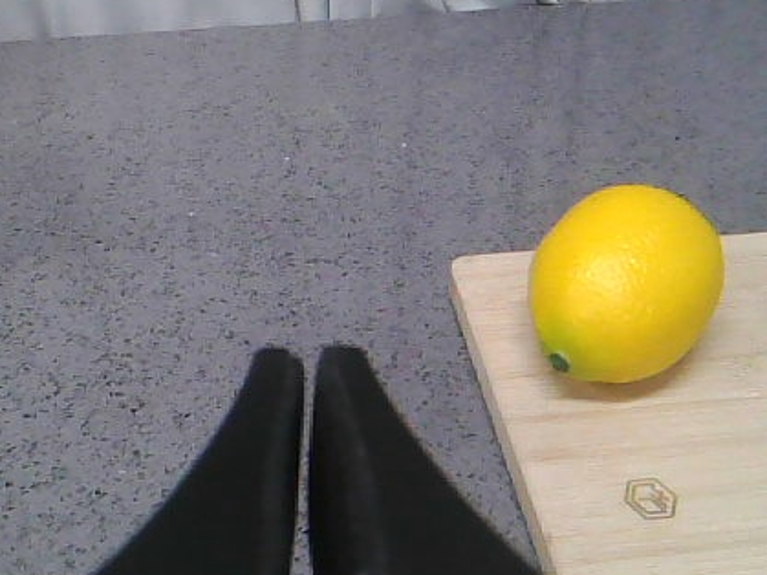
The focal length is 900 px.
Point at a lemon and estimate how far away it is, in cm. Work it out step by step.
Position in the image: (628, 270)
Opposite edges: (626, 185), (626, 381)
Span in the image = 381 - 185 = 196 px
Actual span ≈ 7.4 cm
Distance = focal length · actual span / span in the image = 900 · 7.4 / 196 = 34.0 cm
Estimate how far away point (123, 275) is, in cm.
45.7
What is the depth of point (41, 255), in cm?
47.2
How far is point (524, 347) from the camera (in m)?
0.376
